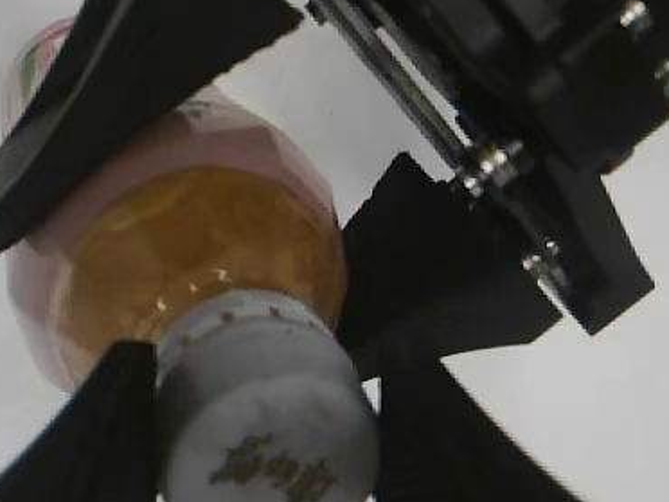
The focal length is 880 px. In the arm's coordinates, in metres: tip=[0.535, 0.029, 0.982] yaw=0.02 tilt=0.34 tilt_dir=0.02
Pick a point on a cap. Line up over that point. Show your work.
Cap: at (267, 448)
Going straight down, the gripper lands at: (270, 411)
Gap right in the image ~ -0.004 m
Gap up in the image ~ 0.002 m
Image right, in the arm's axes = (cos(yaw), sin(yaw)) = (cos(0.02), sin(0.02)) = (1.000, 0.020)
Image up, in the arm's axes = (-sin(yaw), cos(yaw)) = (-0.020, 1.000)
Move = gap right * image right + gap up * image up = -0.004 * (1.000, 0.020) + 0.002 * (-0.020, 1.000) = (-0.004, 0.002) m
Target = tip + move = (0.535, 0.029) + (-0.004, 0.002) = (0.531, 0.031) m
Distance to move = sqrt((-0.004)**2 + 0.002**2) = 0.004 m
Lined up before the move (within 0.02 m)? 0.004 < 0.02, so yes
